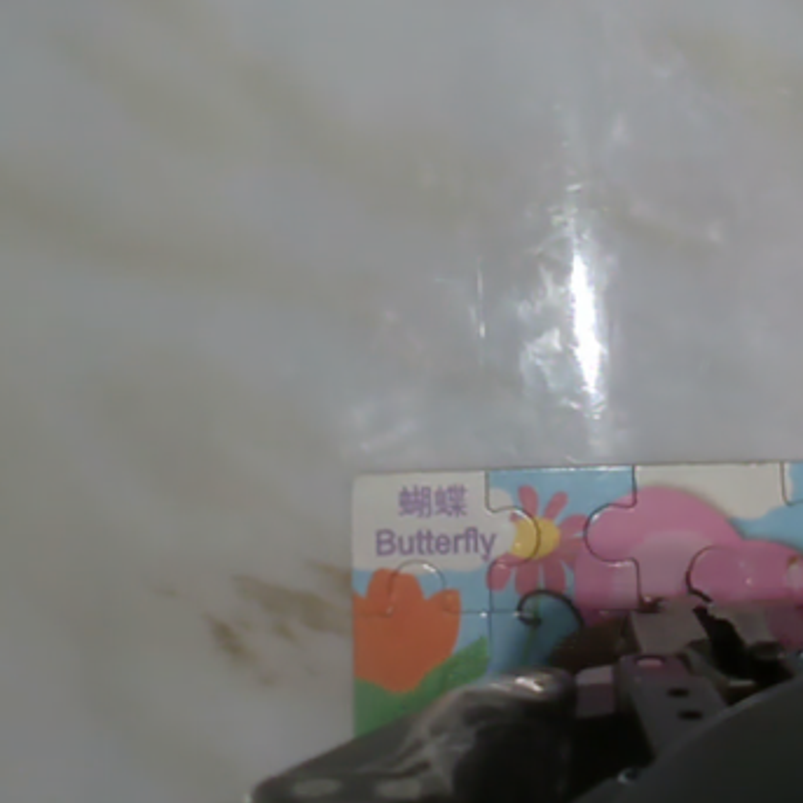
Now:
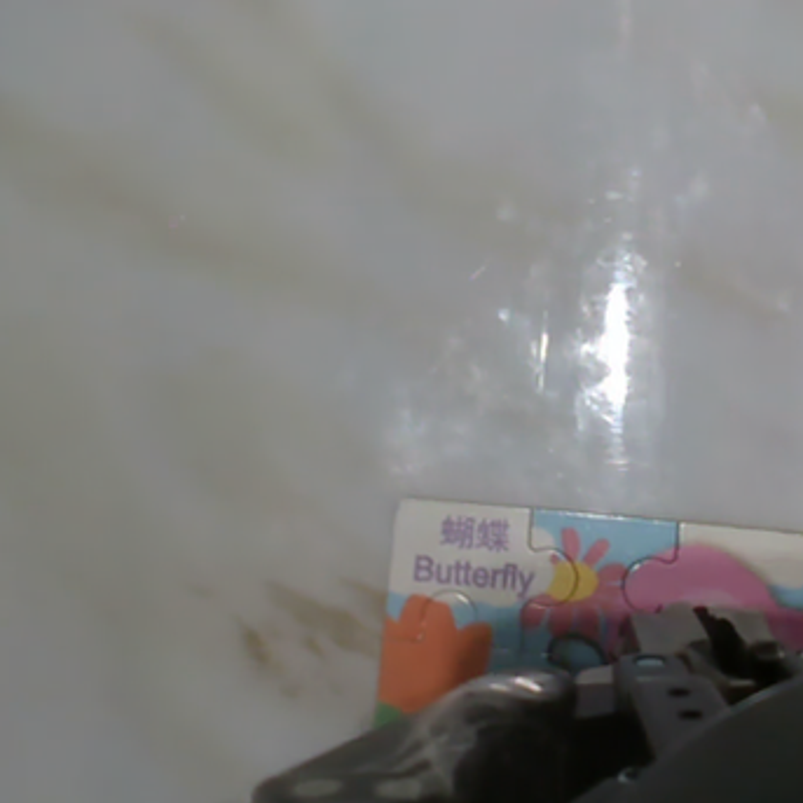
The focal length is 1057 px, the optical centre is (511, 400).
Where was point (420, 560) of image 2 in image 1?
[381, 534]
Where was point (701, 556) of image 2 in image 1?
[659, 497]
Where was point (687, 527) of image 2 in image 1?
[642, 470]
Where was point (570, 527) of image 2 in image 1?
[526, 484]
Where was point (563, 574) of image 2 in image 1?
[524, 532]
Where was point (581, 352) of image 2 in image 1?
[520, 308]
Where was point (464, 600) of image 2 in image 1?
[430, 569]
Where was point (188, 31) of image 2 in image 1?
[92, 34]
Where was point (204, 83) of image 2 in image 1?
[114, 83]
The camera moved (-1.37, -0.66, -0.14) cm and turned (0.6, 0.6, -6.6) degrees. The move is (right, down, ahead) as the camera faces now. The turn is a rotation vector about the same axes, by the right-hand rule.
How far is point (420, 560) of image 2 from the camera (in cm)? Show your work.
Same point in image 1: (381, 534)
Lens distortion: small
Corrected for the turn = (381, 534) rotated by (-0.6, -0.6, 6.6) degrees = (354, 529)
Parallax in x = 354 − 420 = -66 px
Pixels from centre = 354 − 511 = -157 px
Depth = (focal length × move right − pixels from centre × move ahead) / parallax = (1057 × (-1.37) − (-157) × (-0.14)) / (-66) = (-1448.09 − 21.98) / (-66) = -1470.07 / (-66) = 22.3 cm
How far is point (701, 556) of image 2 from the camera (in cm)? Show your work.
Same point in image 1: (659, 497)
Lens distortion: small
Corrected for the turn = (659, 497) rotated by (-0.6, -0.6, 6.6) degrees = (635, 524)
Parallax in x = 635 − 701 = -66 px
Pixels from centre = 635 − 511 = 124 px
Depth = (focal length × move right − pixels from centre × move ahead) / parallax = (1057 × (-1.37) − 124 × (-0.14)) / (-66) = (-1448.09 − (-17.36)) / (-66) = -1430.73 / (-66) = 21.7 cm
